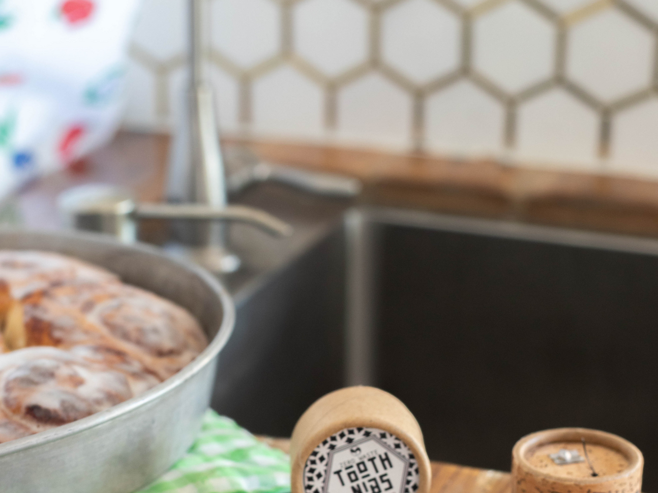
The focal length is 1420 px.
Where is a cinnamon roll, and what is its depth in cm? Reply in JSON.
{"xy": [110, 324], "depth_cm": 54.5}
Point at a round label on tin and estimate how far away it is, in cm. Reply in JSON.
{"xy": [360, 479], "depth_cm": 47.8}
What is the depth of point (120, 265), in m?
0.60
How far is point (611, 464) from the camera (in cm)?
48.0
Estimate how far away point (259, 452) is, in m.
0.54
